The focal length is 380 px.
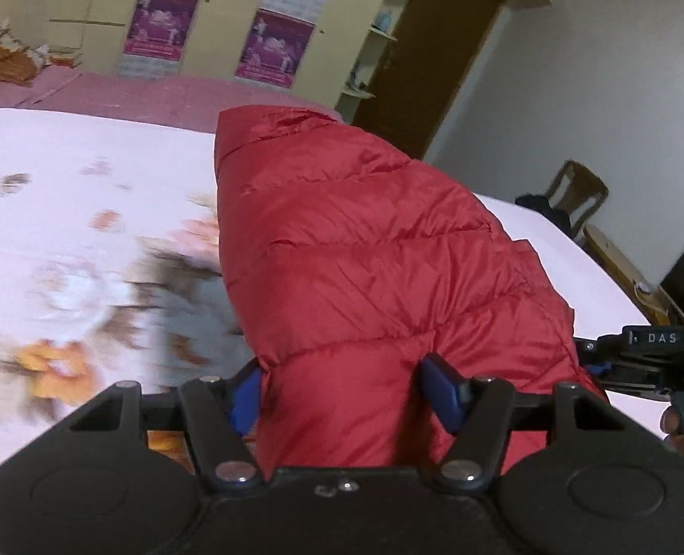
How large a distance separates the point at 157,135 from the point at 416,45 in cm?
290.8

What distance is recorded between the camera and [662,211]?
5.012ft

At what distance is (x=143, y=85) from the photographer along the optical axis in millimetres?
1362

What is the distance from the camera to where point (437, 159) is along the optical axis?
3481 mm

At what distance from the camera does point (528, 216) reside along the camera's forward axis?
883 mm

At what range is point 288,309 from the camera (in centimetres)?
13.7

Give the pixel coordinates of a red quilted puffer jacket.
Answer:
(369, 251)

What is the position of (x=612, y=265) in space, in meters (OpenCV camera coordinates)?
(1.298, -0.053, 1.505)

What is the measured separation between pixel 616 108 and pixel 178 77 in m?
2.535

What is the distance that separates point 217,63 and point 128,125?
1.952 metres

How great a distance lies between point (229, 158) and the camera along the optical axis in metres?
0.197

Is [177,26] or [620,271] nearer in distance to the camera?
[620,271]

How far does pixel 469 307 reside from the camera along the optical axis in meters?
0.172

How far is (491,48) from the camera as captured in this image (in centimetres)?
279.8

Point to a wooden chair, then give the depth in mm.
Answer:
[577,194], 2028 mm

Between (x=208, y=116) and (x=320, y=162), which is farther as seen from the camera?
(x=208, y=116)

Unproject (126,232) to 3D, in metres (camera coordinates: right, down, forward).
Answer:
(-0.204, -0.042, 0.319)

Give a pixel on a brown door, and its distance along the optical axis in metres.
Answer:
(436, 52), 2.761 metres

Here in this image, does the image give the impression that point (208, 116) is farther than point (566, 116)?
No

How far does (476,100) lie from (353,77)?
45.37 inches

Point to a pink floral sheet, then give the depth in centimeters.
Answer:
(51, 230), 27.4 centimeters
